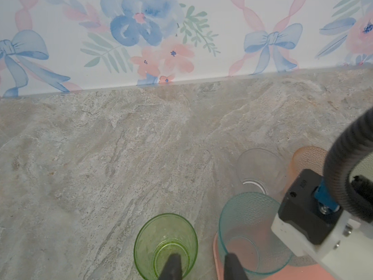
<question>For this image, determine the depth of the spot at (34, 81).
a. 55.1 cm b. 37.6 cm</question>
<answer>a.</answer>
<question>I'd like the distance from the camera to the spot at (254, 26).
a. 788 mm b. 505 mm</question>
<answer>b.</answer>
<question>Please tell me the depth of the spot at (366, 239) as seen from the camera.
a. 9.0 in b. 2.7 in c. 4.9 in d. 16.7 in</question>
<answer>c.</answer>
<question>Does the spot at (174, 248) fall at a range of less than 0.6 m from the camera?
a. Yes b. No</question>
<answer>a.</answer>
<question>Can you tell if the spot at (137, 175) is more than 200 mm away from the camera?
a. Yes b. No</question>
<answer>a.</answer>
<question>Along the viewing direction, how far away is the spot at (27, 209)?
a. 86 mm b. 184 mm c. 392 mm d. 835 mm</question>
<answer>c.</answer>
